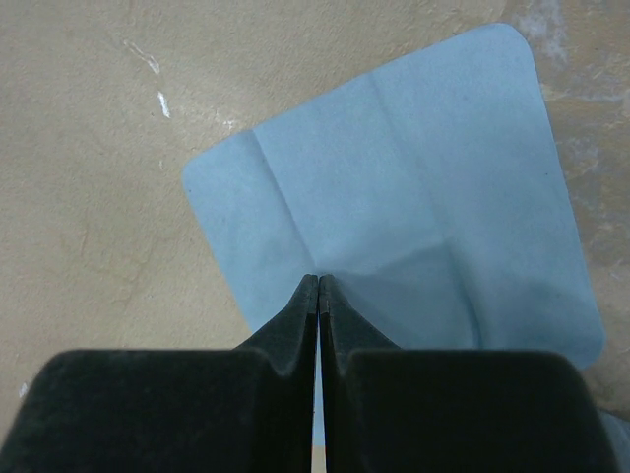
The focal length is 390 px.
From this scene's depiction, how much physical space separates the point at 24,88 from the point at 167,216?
7.6 cm

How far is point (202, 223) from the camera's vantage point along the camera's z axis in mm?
156

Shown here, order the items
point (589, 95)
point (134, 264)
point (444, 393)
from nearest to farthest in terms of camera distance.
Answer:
1. point (444, 393)
2. point (589, 95)
3. point (134, 264)

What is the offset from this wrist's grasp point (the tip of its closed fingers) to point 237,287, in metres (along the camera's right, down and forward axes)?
(-0.033, 0.003, 0.010)

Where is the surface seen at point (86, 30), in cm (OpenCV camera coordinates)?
(-9.0, -8.1, 14.5)

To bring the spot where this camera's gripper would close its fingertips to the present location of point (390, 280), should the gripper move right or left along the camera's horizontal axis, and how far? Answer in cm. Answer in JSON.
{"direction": "right", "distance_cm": 2.8}

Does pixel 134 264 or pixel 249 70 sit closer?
pixel 249 70

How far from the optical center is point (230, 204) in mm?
153

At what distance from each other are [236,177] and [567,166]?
0.401ft

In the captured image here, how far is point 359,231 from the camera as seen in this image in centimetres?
15.0

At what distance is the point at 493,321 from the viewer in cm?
15.2

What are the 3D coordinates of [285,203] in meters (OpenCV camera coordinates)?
(-0.014, -0.015, 0.151)

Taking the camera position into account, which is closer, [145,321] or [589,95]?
[589,95]

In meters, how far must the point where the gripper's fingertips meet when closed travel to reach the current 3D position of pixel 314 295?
0.028

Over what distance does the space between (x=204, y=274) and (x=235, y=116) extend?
2.54 inches

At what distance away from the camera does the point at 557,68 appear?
0.132m

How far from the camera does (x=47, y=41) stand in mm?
148

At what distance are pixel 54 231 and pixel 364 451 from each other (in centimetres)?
17.9

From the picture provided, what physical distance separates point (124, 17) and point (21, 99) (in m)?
0.055

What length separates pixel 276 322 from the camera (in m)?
0.098

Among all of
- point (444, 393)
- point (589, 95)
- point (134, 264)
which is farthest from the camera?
point (134, 264)

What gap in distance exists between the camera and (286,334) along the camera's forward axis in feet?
0.292

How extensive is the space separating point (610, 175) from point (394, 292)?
0.088 m

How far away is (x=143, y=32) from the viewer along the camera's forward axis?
143 mm

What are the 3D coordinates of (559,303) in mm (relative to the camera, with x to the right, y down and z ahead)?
(92, 24, 148)

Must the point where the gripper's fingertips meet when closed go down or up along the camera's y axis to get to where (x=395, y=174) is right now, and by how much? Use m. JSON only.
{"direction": "up", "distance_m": 0.041}
